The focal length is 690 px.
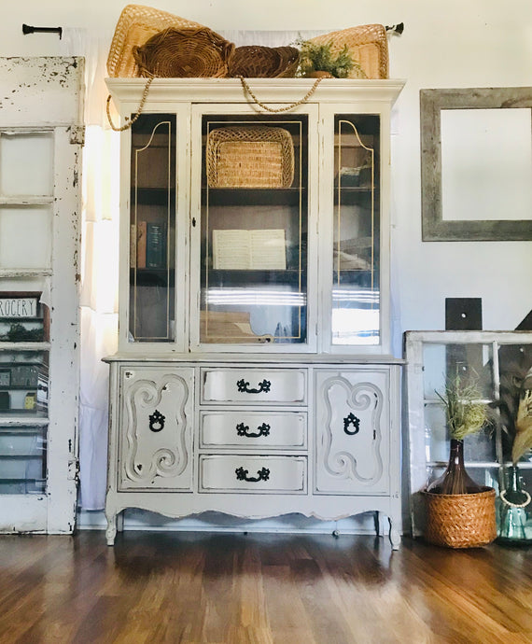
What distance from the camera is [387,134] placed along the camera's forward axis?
2.77 metres

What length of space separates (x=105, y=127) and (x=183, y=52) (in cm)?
49

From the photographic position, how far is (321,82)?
2.71 m

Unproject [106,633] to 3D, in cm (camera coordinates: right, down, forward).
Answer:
(-39, 76, 169)

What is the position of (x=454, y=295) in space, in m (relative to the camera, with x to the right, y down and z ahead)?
(0.84, -0.12, 3.11)

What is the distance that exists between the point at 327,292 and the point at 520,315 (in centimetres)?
98

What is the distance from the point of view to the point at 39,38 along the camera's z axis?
123 inches

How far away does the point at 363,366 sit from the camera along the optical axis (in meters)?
2.63

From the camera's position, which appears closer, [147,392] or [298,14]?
[147,392]

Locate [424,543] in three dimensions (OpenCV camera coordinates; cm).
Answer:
(63, 89, 278)

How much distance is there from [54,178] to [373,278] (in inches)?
57.1

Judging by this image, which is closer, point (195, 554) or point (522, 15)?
point (195, 554)

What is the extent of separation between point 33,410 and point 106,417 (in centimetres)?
31

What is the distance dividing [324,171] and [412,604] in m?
1.61

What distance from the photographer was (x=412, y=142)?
313cm

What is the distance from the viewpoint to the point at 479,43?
10.3 ft

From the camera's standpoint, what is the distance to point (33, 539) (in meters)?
2.82

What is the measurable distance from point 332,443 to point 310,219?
2.88 feet

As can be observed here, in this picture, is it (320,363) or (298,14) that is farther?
(298,14)

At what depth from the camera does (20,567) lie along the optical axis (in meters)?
2.33

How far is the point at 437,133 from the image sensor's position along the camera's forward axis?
3.13 meters
